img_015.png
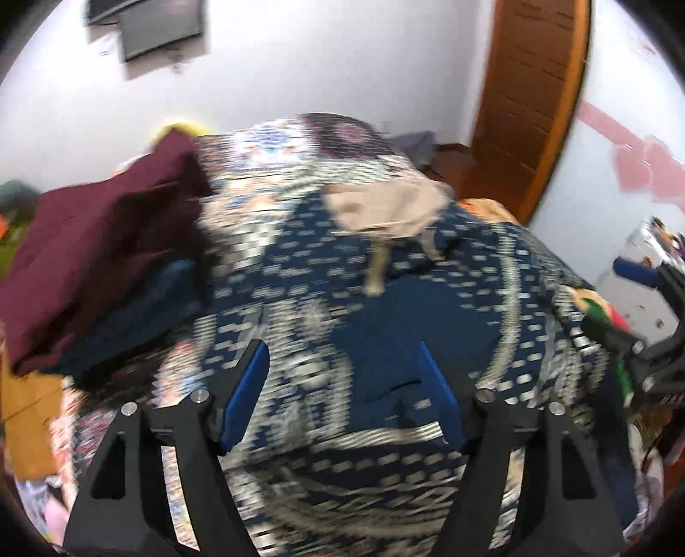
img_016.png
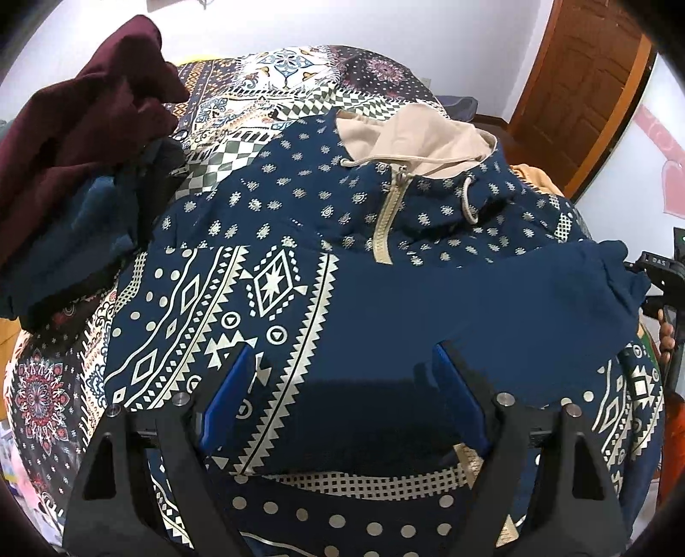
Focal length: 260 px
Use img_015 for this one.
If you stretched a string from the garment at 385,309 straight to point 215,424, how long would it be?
Approx. 24.4 cm.
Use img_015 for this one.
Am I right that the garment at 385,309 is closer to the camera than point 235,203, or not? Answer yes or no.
Yes.
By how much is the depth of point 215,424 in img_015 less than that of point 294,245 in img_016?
11.8 cm.
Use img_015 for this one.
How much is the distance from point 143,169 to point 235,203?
Approx. 22.4 cm.
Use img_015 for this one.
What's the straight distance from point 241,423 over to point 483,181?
Approx. 199.7 cm.
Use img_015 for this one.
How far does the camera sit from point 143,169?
Approx. 16.5 cm.
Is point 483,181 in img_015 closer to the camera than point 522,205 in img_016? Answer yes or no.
No.
